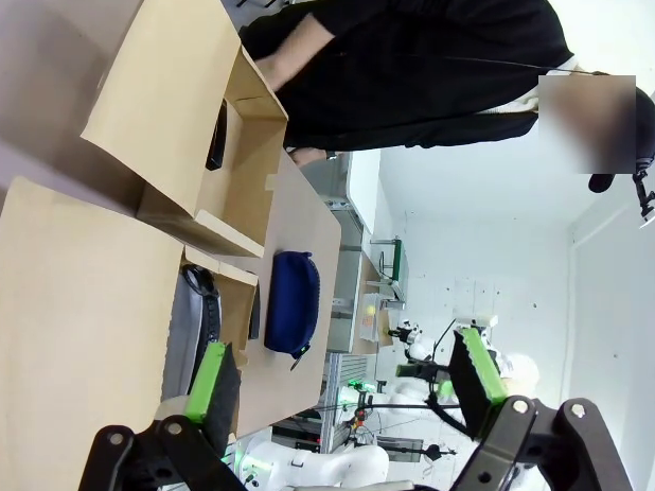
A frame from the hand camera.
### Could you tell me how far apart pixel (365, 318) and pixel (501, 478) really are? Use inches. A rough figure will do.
90in

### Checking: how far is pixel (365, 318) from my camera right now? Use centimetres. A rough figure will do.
231cm

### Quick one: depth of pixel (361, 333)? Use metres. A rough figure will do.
2.29m

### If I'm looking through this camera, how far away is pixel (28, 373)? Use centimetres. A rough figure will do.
20cm

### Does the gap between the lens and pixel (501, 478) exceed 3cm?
yes

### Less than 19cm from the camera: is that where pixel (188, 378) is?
no

